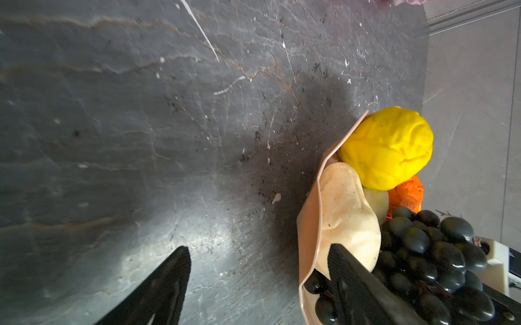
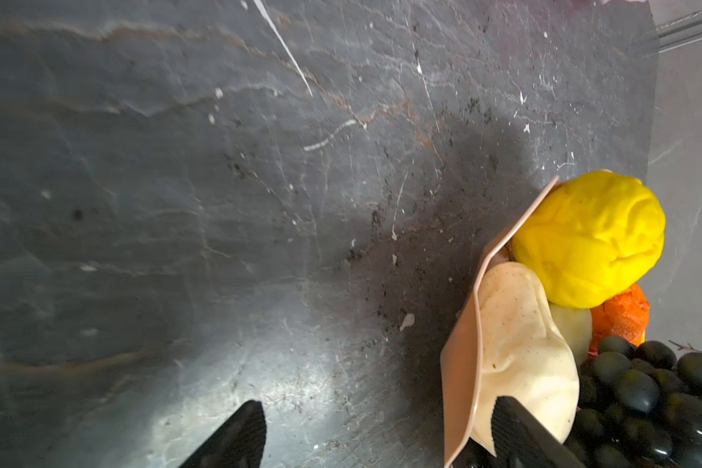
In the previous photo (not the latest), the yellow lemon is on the right.
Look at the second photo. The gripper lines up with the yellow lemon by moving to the right.
